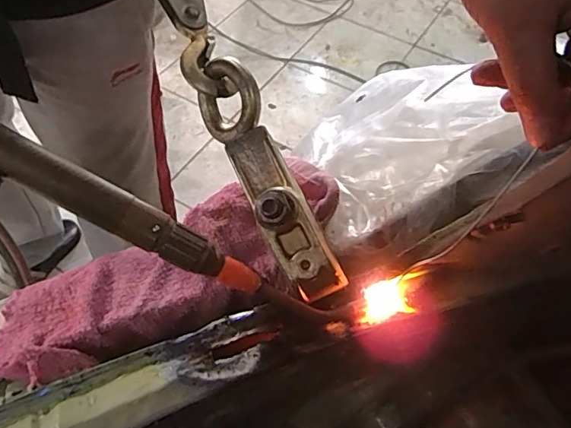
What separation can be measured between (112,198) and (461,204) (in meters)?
0.257

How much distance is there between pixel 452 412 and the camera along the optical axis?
0.512m

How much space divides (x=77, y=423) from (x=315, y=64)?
147.5 centimetres

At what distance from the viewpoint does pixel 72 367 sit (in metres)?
0.367

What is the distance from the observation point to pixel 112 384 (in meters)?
0.342

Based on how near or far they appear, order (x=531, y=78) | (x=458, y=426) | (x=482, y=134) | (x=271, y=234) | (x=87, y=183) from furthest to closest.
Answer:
(x=458, y=426) > (x=482, y=134) > (x=271, y=234) > (x=87, y=183) > (x=531, y=78)

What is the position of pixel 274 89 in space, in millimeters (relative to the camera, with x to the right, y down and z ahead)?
(-36, -389, 1547)

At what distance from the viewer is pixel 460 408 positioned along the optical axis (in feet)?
1.687

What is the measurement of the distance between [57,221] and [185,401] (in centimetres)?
89.2

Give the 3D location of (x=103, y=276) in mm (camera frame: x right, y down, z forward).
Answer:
(-162, 55, 441)

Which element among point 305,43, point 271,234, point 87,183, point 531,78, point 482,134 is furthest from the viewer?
point 305,43

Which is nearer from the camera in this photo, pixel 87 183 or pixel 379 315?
pixel 87 183

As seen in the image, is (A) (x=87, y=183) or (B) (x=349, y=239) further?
(B) (x=349, y=239)

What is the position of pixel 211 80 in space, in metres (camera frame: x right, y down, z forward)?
(-0.060, -0.109, 0.406)

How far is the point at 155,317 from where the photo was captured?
1.317 ft

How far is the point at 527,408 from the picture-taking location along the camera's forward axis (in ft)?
1.683

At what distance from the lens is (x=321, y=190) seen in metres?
0.439

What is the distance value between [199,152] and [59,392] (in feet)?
3.671

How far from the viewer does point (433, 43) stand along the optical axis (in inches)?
67.23

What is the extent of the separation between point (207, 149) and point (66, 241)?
17.89 inches

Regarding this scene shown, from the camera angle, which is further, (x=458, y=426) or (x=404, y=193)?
(x=458, y=426)

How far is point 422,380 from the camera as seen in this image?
52.6 centimetres

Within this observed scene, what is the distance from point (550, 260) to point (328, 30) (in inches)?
59.08
